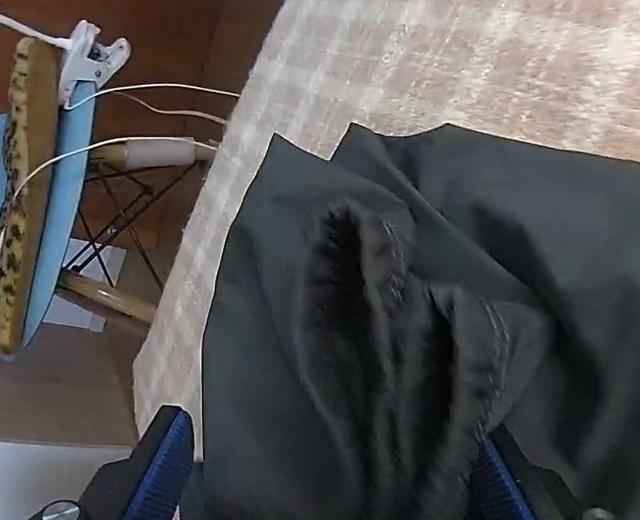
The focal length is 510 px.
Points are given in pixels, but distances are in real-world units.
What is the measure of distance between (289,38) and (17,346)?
48.3 cm

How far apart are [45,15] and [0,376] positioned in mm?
999

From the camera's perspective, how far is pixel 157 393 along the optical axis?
315mm

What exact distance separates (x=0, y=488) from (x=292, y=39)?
1302 mm

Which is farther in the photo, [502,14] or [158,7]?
[158,7]

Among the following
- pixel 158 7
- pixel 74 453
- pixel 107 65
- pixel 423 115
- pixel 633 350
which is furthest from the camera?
pixel 158 7

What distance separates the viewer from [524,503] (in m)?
0.073

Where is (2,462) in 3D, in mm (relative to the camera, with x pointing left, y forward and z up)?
(786, 1016, -493)

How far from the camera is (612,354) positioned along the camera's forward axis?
0.095 meters

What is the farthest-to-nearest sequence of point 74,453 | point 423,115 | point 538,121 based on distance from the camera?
point 74,453, point 423,115, point 538,121

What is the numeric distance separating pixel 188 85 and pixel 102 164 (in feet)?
2.784

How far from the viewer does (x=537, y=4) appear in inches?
5.45

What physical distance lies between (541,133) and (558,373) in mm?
66

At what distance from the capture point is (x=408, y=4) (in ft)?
0.625

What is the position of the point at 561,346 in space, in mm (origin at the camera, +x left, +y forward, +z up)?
(-55, 106, -19)

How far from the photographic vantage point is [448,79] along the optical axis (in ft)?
0.539

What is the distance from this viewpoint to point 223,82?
1287mm

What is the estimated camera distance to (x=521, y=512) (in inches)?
2.83

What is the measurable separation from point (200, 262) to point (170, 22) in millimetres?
1311

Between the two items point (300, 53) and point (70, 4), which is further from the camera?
point (70, 4)

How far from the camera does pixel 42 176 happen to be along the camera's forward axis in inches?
20.49

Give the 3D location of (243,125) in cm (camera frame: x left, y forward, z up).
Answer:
(4.4, 28.8, 7.8)

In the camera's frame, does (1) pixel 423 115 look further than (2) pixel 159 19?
No
